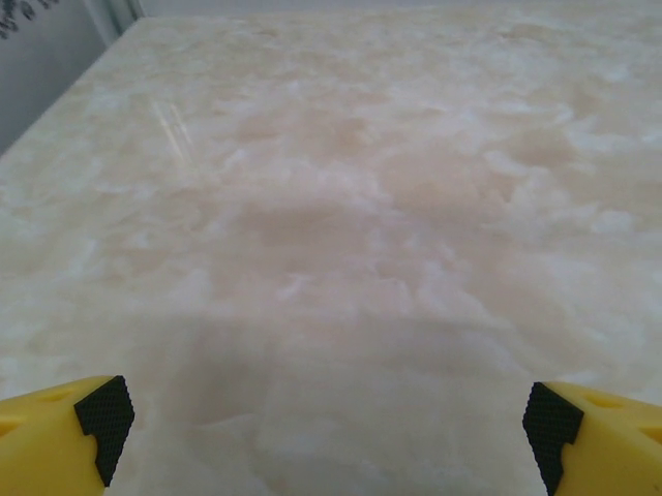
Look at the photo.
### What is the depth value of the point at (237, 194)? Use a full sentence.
Along the camera's viewing axis, the point at (237, 194) is 232 mm out.

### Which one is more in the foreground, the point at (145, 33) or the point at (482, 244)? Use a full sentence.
Between the point at (482, 244) and the point at (145, 33), the nearer to the camera turns out to be the point at (482, 244).

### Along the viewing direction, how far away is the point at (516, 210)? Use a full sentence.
Relative to the camera, the point at (516, 210) sits at a depth of 203 mm.

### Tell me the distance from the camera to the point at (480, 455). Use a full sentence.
The camera sees the point at (480, 455) at a depth of 137 mm.

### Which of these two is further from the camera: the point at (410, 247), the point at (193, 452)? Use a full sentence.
Of the point at (410, 247) and the point at (193, 452), the more distant from the viewpoint is the point at (410, 247).

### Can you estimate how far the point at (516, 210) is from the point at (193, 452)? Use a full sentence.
The Euclidean distance from the point at (193, 452) to the point at (516, 210) measures 181 mm.

